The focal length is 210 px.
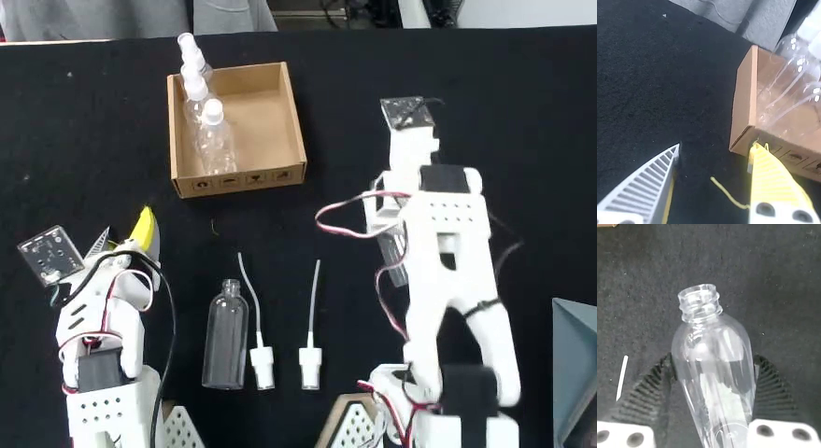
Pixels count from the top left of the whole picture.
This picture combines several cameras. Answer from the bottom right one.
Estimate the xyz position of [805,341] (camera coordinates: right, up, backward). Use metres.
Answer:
(0.088, -0.005, -0.195)

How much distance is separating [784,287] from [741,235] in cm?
5.6

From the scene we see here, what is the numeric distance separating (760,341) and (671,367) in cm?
10.0

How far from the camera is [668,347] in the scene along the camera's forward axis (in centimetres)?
19.4

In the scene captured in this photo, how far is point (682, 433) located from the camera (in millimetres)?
214

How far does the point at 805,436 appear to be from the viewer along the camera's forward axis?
0.076 m

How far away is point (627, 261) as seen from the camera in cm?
17.7

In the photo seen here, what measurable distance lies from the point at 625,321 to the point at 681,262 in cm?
7.2

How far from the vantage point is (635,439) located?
0.077m

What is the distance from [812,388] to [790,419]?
0.455ft

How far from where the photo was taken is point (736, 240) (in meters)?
0.175

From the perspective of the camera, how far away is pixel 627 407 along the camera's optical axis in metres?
0.089

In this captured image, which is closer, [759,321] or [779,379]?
[779,379]

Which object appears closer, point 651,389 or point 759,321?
point 651,389

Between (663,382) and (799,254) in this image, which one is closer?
(663,382)

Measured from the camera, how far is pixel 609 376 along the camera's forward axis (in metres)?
0.201

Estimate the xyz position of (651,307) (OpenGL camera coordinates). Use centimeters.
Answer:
(-5.0, 2.5, -18.6)
